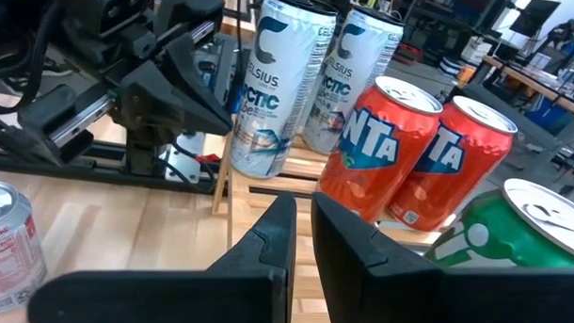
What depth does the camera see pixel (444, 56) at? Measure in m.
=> 4.922 meters
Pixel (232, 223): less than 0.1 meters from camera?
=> No
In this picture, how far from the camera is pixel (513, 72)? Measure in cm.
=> 286.1 centimeters
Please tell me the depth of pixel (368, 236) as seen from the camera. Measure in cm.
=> 7.3 centimeters
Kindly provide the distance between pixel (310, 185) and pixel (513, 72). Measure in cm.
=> 341.3 centimeters
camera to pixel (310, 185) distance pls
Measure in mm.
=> 306 millimeters
